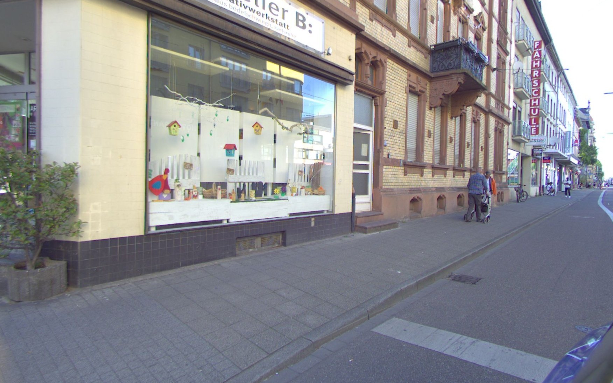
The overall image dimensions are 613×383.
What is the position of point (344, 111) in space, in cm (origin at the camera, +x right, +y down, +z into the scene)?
(82, -167, 753)

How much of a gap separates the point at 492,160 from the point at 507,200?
136 inches

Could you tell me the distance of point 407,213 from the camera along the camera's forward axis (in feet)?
34.1

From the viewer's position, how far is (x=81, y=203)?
3.84 metres

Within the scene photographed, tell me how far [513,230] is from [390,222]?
4.14m

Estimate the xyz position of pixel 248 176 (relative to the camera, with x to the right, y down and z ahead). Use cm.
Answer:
(-104, -26, 624)

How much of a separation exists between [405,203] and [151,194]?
24.7ft

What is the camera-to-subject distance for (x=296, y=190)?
7.20 m

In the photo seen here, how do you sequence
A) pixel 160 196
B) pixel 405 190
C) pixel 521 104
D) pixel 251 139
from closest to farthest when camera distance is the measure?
pixel 160 196 < pixel 251 139 < pixel 405 190 < pixel 521 104

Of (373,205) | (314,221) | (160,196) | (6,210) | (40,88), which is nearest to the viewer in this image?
(6,210)

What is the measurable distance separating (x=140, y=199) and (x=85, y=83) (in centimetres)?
142

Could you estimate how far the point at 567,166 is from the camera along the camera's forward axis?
48362 mm

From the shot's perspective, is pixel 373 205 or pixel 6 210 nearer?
pixel 6 210

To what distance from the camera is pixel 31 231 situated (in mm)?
3360

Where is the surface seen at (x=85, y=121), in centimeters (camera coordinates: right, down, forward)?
(-247, -76, 382)

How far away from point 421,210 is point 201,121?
796 cm

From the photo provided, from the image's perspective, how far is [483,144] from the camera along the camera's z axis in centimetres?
1677

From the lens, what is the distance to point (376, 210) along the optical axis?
9112mm

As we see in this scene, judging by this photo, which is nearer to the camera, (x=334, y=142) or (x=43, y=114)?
(x=43, y=114)

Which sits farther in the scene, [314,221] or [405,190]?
[405,190]

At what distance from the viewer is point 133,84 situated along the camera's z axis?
421cm

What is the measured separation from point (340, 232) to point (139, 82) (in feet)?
16.1

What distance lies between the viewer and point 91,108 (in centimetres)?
386
